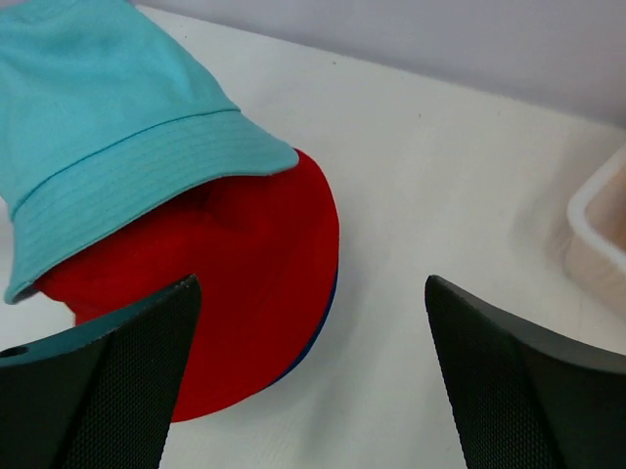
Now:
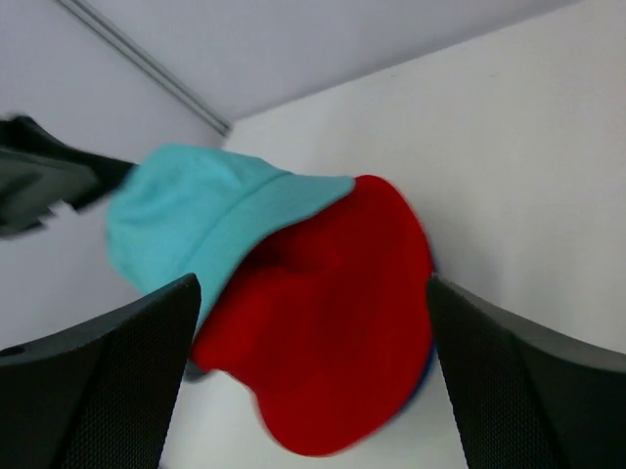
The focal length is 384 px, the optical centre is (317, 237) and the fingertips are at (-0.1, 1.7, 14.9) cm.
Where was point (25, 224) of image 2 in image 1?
out of view
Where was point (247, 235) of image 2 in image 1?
[198, 165]
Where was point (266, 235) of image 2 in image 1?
[221, 176]
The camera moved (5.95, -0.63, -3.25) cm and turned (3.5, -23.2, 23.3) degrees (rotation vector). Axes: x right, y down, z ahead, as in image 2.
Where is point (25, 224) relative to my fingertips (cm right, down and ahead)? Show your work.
Same point in image 1: out of view, so can't triangulate
Depth ≈ 27.0 cm
Right of the camera ≈ -20.8 cm
Down from the camera ≈ -0.9 cm
Offset = (right, down, depth) - fingertips = (-20.8, -0.9, 27.0) - (-0.1, 1.7, 14.9) = (-20.7, -2.6, 12.1) cm
Would the fingertips close on that exact spot? no
